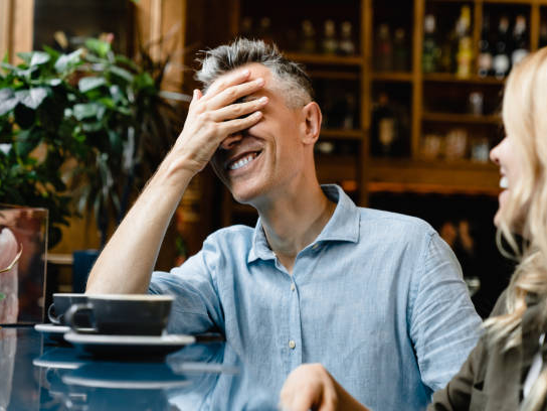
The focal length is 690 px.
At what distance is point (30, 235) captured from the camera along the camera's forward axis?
1.46 meters

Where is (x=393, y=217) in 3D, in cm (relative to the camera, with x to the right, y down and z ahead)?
(24, 2, 138)

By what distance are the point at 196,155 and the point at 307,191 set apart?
26 cm

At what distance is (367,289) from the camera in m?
1.32

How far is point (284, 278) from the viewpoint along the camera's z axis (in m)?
1.39

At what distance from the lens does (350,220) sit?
140cm

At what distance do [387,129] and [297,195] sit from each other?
3164 mm

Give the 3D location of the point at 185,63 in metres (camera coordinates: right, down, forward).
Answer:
(-0.50, -0.80, 3.88)

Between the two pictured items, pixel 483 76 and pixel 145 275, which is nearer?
pixel 145 275

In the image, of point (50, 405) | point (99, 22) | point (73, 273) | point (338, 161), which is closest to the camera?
point (50, 405)

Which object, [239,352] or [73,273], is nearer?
[239,352]

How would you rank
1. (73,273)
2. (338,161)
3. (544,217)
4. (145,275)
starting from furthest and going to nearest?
(338,161), (73,273), (145,275), (544,217)

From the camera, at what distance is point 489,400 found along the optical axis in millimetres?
785

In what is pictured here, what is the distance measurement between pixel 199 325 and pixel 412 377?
431 millimetres

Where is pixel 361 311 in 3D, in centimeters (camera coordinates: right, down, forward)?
(17, 20, 131)

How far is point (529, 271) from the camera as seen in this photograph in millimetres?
833

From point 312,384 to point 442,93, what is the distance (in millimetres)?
4256

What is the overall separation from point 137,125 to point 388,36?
102 inches

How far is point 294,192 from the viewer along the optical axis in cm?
142

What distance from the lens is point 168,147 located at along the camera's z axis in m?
2.75

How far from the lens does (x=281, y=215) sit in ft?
4.63

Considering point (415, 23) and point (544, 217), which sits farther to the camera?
point (415, 23)

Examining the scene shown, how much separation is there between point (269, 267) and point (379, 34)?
3555 mm
